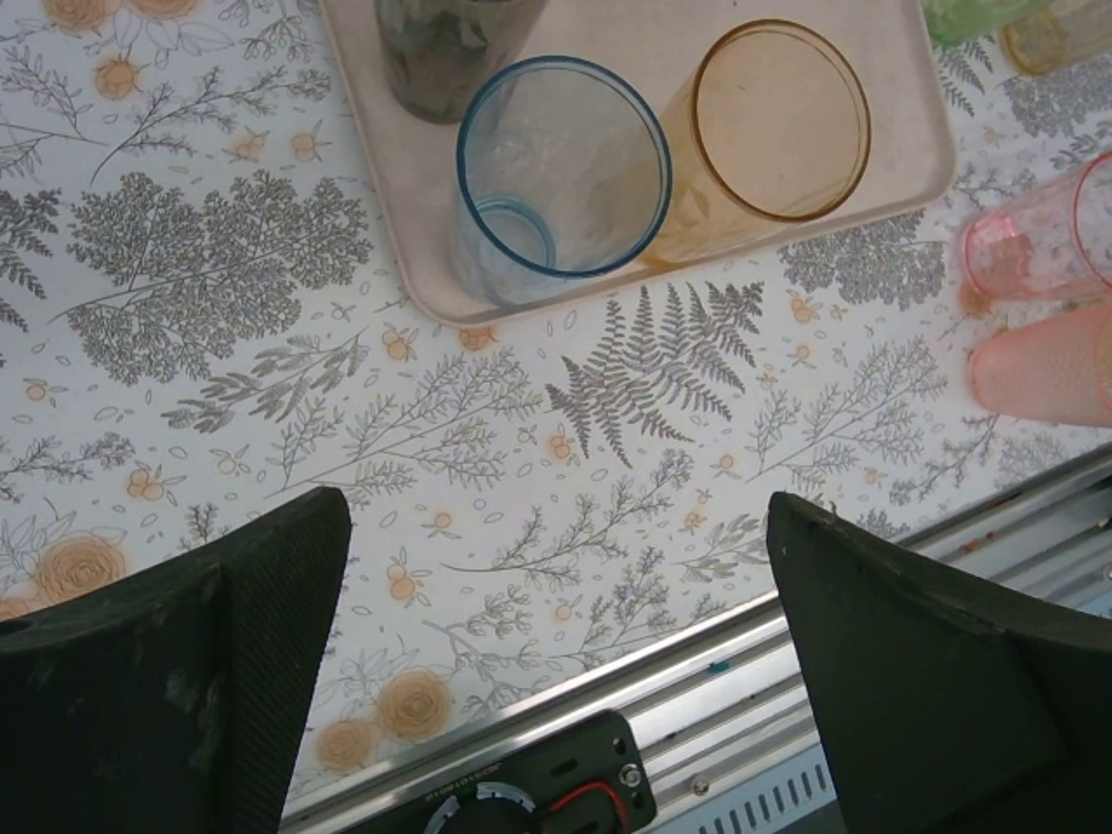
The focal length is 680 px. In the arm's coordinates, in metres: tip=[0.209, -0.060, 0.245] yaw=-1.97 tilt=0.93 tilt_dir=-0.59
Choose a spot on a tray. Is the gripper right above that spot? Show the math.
Tray: pixel (654, 42)
Where the gripper would land: (454, 468)
Error right in the image ≈ 0.118 m
Error up in the image ≈ 0.259 m
Image right, in the arm's axes = (cos(yaw), sin(yaw)) = (cos(-1.97), sin(-1.97)) = (-0.389, -0.921)
Image up, in the arm's axes = (-sin(yaw), cos(yaw)) = (0.921, -0.389)
Move = error right · image right + error up · image up = 0.118 · (-0.389, -0.921) + 0.259 · (0.921, -0.389) = (0.193, -0.209) m
New position = tip + move = (0.209, -0.060) + (0.193, -0.209) = (0.402, -0.269) m
Length of the move = √(0.193² + (-0.209)²) = 0.284 m
Lined up (within 0.02 m)? 0.284 ≥ 0.02, so no
